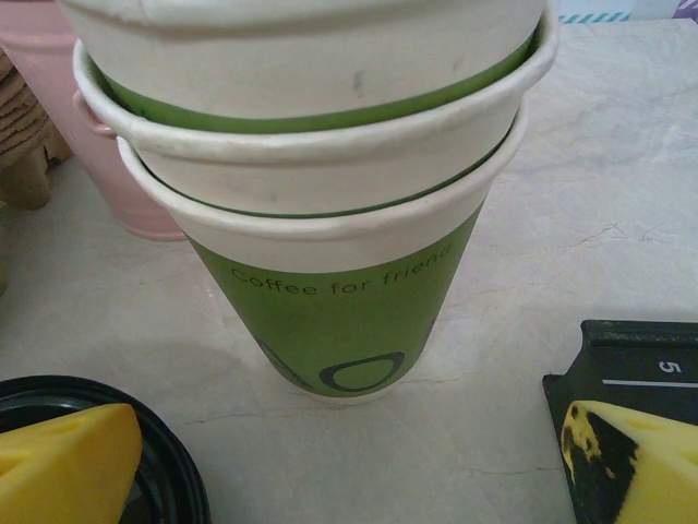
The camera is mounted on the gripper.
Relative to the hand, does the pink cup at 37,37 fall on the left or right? The answer is left.
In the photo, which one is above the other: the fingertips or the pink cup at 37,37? The pink cup at 37,37 appears above the fingertips in the photo.
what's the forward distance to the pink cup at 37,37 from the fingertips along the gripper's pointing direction Close to 9.5 cm.
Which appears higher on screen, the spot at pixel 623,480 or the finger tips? The finger tips are higher in the shot.
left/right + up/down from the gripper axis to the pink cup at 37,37 Move the gripper 10.6 cm left and 7.7 cm up.
